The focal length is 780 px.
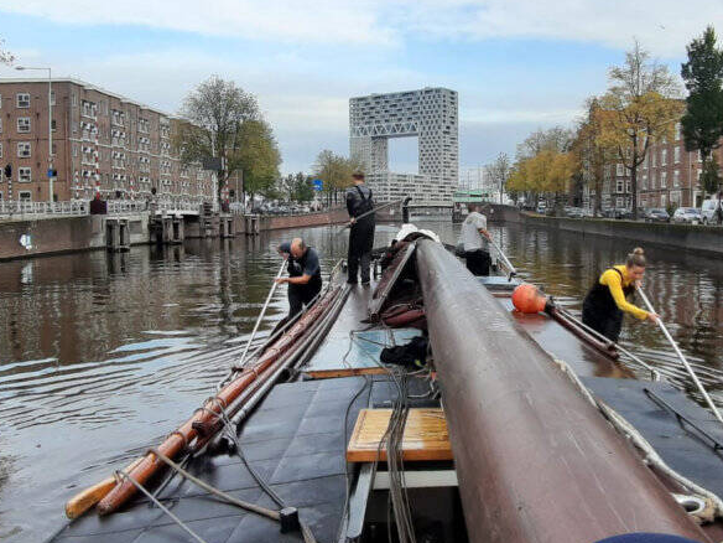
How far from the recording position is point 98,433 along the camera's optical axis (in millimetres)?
7477

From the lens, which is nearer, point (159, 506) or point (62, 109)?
point (159, 506)

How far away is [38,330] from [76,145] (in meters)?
58.8

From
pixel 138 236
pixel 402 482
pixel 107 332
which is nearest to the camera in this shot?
pixel 402 482

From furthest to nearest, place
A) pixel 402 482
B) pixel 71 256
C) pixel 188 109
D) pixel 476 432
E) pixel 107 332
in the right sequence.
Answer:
pixel 188 109 → pixel 71 256 → pixel 107 332 → pixel 402 482 → pixel 476 432

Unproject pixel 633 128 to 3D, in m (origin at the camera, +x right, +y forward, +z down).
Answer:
(15.25, 42.49, -8.04)

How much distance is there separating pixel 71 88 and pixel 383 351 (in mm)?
68302

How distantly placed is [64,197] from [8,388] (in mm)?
61939

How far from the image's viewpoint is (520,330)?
3.35 m

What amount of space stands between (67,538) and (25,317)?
1315 cm

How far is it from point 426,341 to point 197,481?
275 centimetres

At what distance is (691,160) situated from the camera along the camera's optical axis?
66820 mm

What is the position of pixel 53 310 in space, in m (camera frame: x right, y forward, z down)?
(-6.15, 16.45, 0.79)

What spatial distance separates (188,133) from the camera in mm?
63508

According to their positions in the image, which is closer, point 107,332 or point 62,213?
point 107,332

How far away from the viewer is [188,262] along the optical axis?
30352 millimetres

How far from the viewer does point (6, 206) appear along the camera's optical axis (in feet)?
112

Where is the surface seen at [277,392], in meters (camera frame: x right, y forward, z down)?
(-0.55, 5.34, 0.81)

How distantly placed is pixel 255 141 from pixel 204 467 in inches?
2428

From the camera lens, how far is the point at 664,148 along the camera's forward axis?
2828 inches

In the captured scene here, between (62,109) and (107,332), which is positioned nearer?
(107,332)

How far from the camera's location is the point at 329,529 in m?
3.06

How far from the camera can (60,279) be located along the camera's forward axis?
23.2 m
